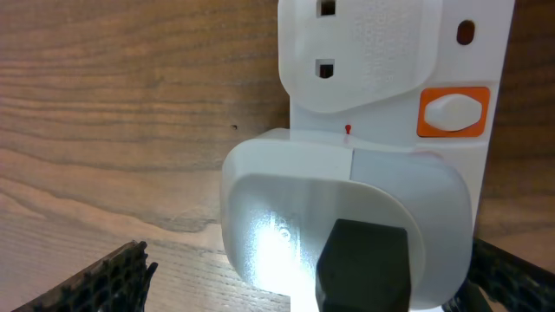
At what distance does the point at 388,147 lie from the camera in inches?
3.19

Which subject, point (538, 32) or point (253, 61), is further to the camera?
point (253, 61)

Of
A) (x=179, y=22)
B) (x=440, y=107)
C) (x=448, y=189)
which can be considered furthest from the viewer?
(x=179, y=22)

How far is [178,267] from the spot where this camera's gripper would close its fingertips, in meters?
0.108

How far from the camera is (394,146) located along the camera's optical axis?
85 mm

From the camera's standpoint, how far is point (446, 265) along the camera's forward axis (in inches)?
2.60

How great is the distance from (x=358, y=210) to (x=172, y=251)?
0.474 feet

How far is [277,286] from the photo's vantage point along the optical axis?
0.280ft

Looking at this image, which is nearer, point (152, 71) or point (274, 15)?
point (274, 15)

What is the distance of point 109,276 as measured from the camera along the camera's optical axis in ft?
0.254

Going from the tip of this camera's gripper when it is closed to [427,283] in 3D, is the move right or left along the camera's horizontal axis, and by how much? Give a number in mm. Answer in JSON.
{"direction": "right", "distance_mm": 37}

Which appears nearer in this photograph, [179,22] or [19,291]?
[179,22]

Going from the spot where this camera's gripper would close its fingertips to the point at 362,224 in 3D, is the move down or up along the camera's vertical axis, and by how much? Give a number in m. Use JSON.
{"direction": "up", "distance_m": 0.018}

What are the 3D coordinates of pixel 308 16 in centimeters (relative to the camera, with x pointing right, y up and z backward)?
(1.1, 4.4, -8.9)

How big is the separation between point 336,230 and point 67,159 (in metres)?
0.196

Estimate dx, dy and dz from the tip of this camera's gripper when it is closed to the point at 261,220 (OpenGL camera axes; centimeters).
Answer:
(-0.3, 1.7, 1.8)

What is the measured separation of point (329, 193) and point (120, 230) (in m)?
0.170

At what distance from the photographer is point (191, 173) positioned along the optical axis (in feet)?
0.510

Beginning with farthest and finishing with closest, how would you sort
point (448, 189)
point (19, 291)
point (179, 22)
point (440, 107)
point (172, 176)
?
point (19, 291)
point (172, 176)
point (179, 22)
point (440, 107)
point (448, 189)

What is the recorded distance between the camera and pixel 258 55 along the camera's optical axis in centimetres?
12.7

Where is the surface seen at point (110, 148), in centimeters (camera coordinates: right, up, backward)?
(-10.0, 0.4, -17.0)

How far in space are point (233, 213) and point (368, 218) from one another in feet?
0.122

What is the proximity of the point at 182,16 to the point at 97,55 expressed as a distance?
0.199 feet

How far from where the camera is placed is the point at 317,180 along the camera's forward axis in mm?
70

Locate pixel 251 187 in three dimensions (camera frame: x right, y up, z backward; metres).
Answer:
(-0.006, -0.009, -0.077)

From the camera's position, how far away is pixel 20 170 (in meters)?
0.205

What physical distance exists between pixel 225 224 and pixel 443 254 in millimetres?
58
